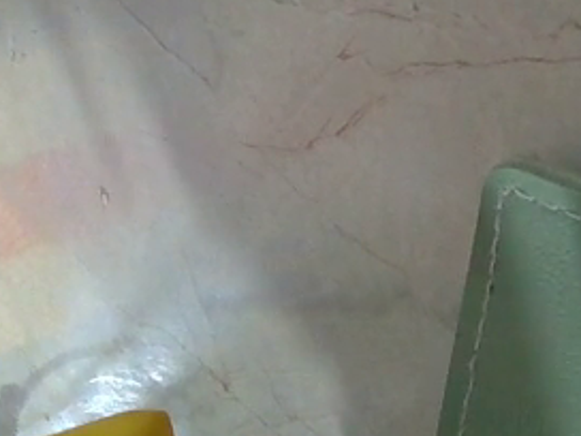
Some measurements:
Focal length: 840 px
So how far away from us is the spot at (3, 231) in this picture, in millimetres? Tell me briefly.
Approximately 275 mm.
In this picture, how far from the camera is the spot at (105, 75), in millimetres? Tell me briefly.
185 mm or so.
How far is the spot at (334, 313) away from the spot at (3, 231), in millimetres? Tell me briefly.
It comes to 164 mm.
Please verify whether the lens is less than 200 mm from the spot at (434, 107).
Yes
Does the camera see the spot at (419, 336) at a greater distance than the spot at (488, 229)?
Yes
